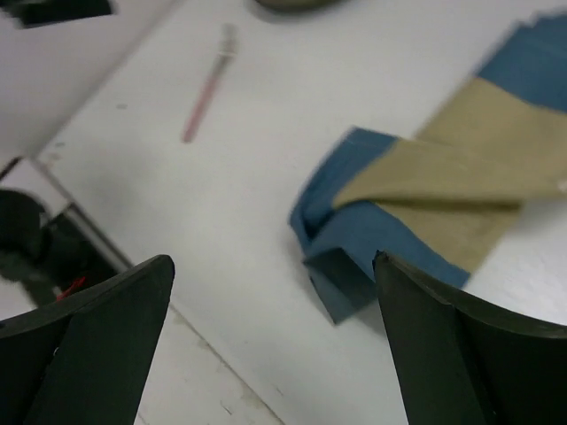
Is the camera closer to point x=324, y=366 than to point x=383, y=126?
Options: Yes | No

Yes

Work out how far point x=171, y=275 is from the camera's viewpoint.
Options: 0.045 m | 0.082 m | 0.148 m

0.148 m

distance from camera to point x=304, y=387?
Options: 0.313 m | 1.078 m | 0.581 m

0.313 m

Looking at this photo, what's the depth of point x=552, y=193?
Options: 0.270 m | 0.134 m | 0.547 m | 1.107 m

0.270 m

